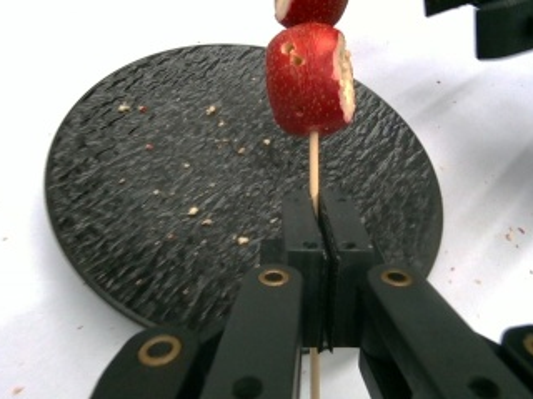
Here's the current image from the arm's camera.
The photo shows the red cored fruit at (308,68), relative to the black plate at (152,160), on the right.
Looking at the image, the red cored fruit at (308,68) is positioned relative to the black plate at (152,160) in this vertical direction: up.
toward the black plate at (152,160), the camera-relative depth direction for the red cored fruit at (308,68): farther
